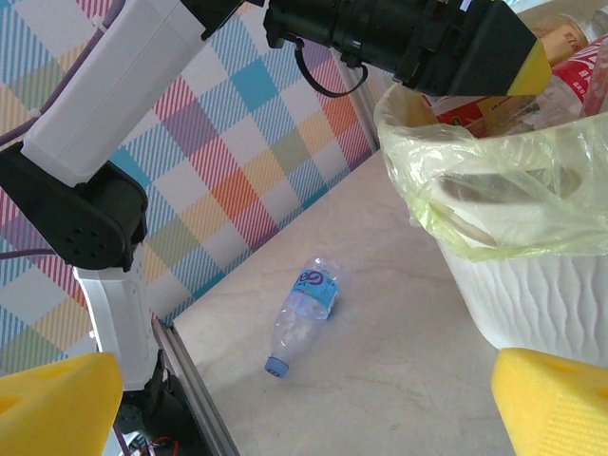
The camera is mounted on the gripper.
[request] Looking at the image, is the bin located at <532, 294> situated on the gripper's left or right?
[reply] From what I can see, right.
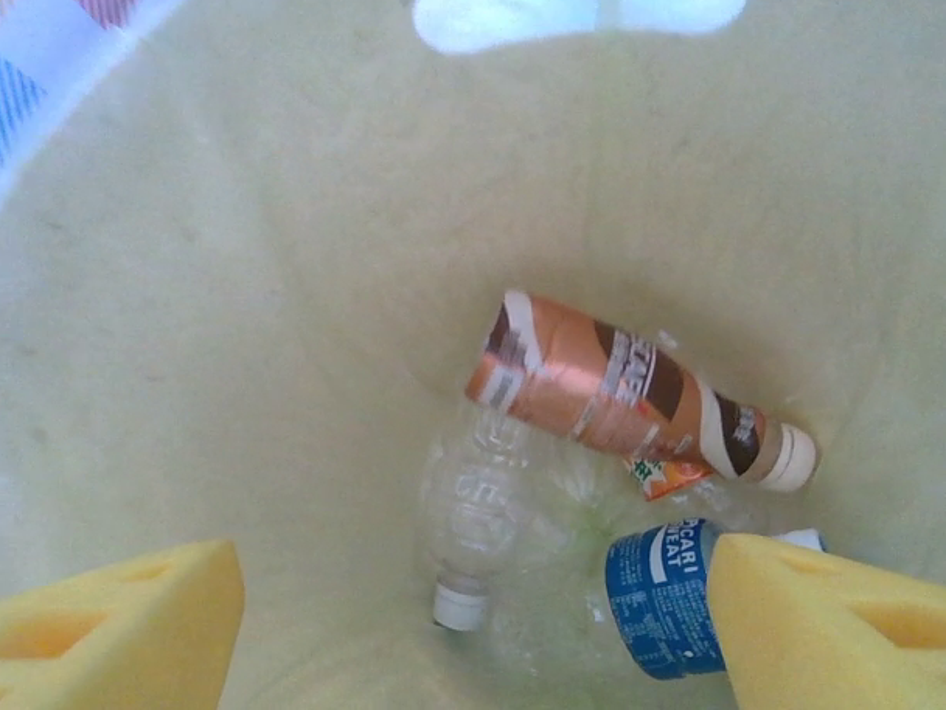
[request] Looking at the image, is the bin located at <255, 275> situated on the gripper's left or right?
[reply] From what I can see, left.
